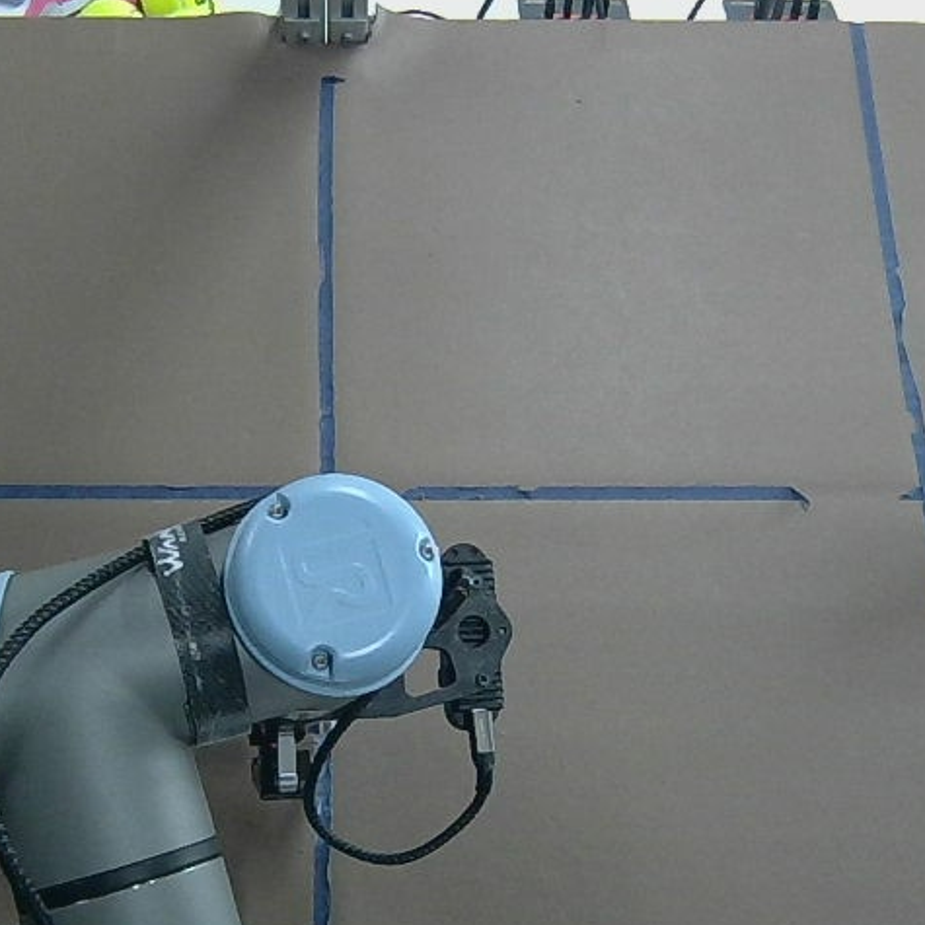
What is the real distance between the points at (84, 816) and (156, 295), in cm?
58.8
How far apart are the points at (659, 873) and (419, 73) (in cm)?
61.9
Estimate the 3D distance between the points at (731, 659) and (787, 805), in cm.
9.8
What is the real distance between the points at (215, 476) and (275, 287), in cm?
15.1
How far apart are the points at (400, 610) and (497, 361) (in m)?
0.532
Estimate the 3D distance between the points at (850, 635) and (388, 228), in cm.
42.7
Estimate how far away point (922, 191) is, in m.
0.983
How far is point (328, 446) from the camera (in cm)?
91.1
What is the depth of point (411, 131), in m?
1.001
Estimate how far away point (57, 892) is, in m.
0.458
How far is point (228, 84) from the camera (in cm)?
101.8
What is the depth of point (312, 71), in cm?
102.1
